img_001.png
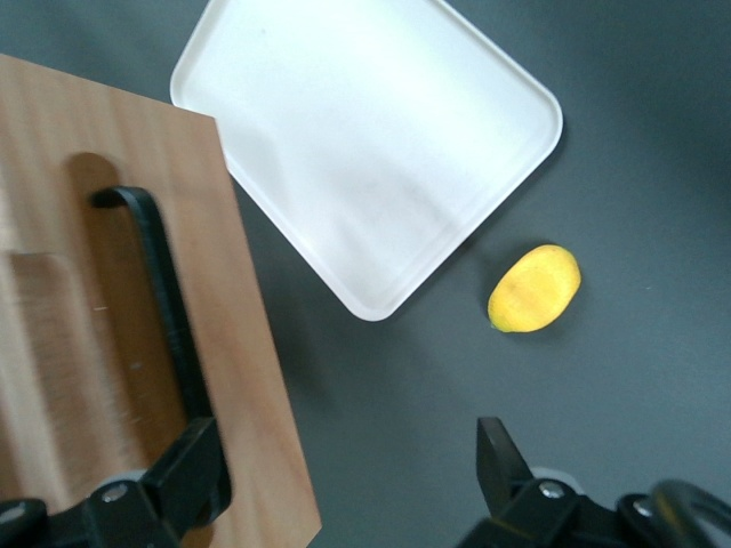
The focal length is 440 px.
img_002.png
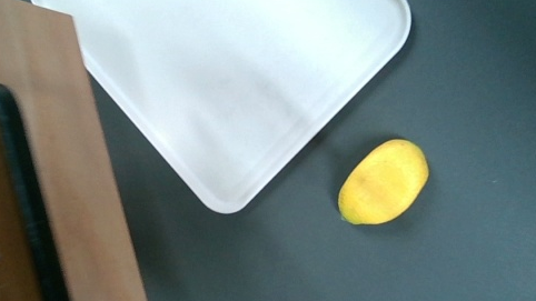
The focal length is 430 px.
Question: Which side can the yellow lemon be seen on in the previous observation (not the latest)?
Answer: Right.

